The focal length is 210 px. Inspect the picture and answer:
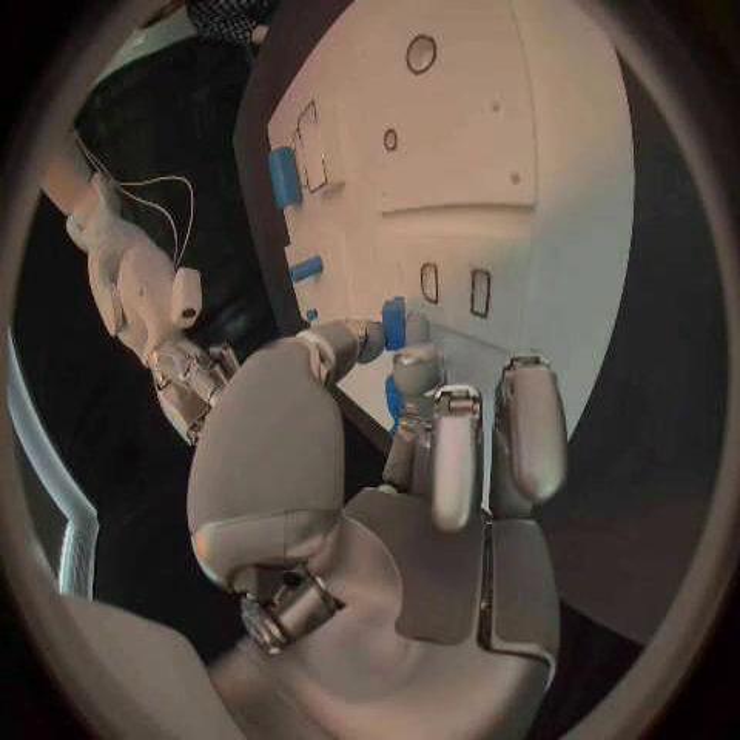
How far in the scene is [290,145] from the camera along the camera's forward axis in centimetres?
18.5

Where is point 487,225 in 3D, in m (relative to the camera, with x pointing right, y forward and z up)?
(0.065, 0.097, 0.065)

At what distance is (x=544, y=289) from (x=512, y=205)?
0.040 meters

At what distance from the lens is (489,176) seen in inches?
3.18

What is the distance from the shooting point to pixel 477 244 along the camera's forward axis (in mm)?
105

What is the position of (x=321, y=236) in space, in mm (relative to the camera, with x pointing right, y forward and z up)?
(-61, 222, 125)

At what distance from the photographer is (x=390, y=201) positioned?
5.19 inches

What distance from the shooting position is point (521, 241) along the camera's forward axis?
0.087m

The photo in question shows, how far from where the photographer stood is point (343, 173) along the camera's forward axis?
15.4 centimetres

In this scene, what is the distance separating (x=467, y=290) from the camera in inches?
4.75

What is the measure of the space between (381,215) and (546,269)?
0.122m

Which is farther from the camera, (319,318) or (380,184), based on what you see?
(319,318)

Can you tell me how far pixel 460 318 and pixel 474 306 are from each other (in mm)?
13

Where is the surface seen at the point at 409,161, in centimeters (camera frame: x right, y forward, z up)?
(2.3, 10.8, 10.7)

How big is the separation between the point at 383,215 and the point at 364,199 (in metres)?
0.023

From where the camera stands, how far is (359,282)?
20.4 centimetres

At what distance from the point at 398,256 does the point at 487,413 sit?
4.80 inches

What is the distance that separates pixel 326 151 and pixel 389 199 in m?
0.074

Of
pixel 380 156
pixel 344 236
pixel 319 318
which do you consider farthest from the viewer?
pixel 319 318

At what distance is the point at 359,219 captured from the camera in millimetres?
168

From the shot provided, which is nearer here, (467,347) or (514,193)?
(514,193)

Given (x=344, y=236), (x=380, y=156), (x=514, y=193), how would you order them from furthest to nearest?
(x=344, y=236)
(x=380, y=156)
(x=514, y=193)

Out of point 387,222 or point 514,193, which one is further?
point 387,222
